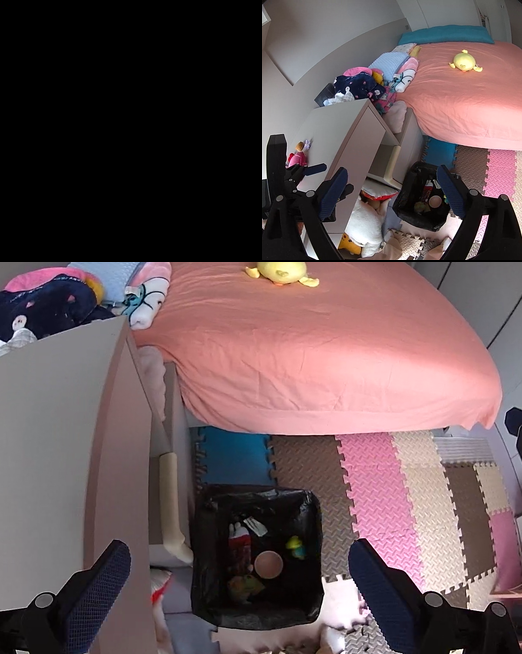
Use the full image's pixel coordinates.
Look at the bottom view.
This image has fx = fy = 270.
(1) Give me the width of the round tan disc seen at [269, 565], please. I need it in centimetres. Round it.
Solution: 9 cm
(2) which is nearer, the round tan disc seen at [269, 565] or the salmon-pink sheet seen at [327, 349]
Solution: the salmon-pink sheet
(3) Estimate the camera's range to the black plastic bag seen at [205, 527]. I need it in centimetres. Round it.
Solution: 69 cm
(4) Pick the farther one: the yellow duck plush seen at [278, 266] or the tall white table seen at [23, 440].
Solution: the yellow duck plush
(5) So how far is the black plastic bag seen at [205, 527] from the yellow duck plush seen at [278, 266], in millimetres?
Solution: 883 mm
